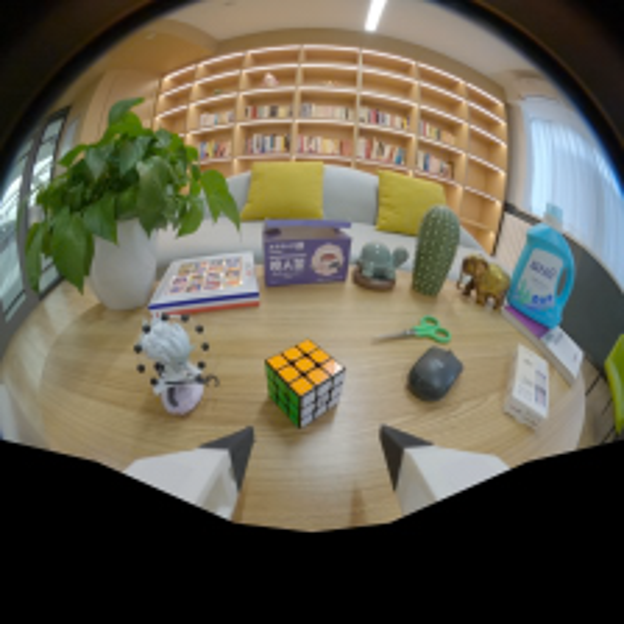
In this picture, how far from the camera is the brown elephant figurine @ [486, 282]?
1. 41 centimetres 2. 75 centimetres
Answer:
1
In this picture, how far from the camera is the pale wooden round table @ [349, 480]?
1. 33 centimetres 2. 17 centimetres 3. 12 centimetres 4. 24 centimetres
Answer:
2
In this picture, how far from the camera is the purple box @ [307, 254]?
1. 87 centimetres 2. 42 centimetres
Answer:
2
In this picture, how far from the camera is the dark grey computer mouse @ [435, 374]?
1. 11 centimetres 2. 24 centimetres
Answer:
2
In this picture, how far from the camera is the flat colourful picture book @ [207, 282]?
1. 39 centimetres 2. 21 centimetres
Answer:
1
In this picture, how far from the camera is the surface at [366, 399]?
1. 25 centimetres 2. 13 centimetres
Answer:
1
